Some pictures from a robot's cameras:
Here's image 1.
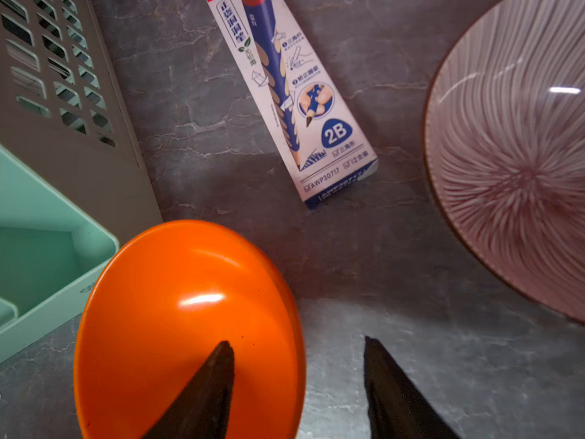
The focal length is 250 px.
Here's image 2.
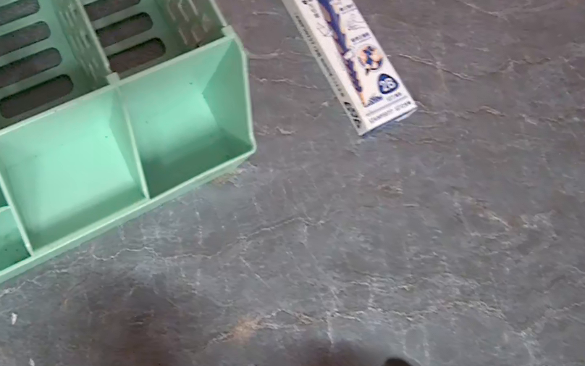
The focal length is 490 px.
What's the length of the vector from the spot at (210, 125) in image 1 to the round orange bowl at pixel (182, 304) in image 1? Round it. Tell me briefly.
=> My estimate is 12 cm.
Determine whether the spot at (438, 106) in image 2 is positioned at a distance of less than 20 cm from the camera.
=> no
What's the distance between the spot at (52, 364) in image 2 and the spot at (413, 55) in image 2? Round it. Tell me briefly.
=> Around 37 cm, point to point.
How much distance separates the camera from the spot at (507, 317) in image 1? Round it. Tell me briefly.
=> About 13 cm.
